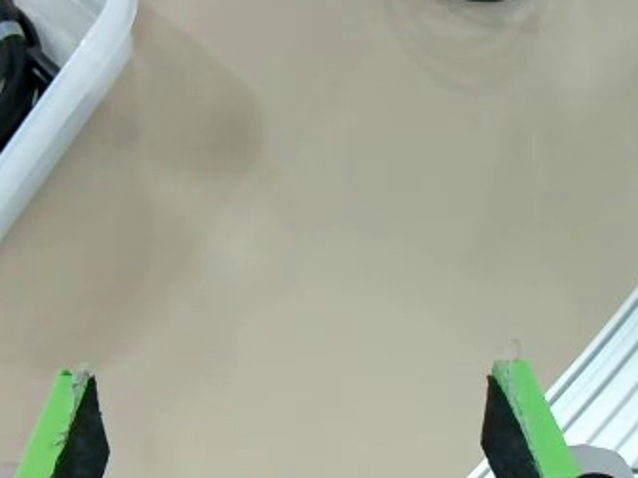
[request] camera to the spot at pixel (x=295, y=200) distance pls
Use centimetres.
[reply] 44.5 centimetres
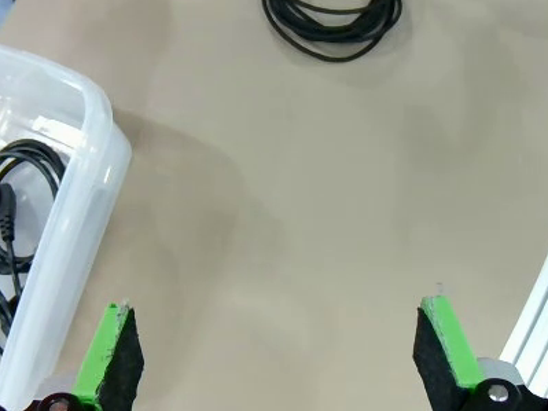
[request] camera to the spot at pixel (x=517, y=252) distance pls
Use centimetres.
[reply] 38.5 centimetres
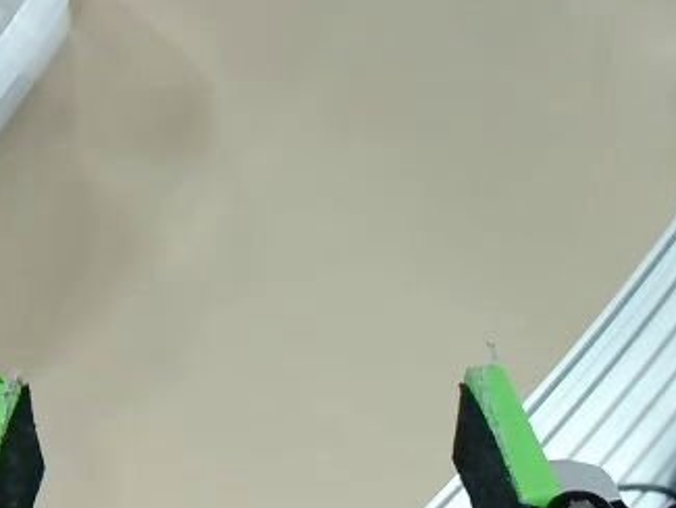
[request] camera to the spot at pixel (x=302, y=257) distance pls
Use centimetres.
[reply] 44.6 centimetres
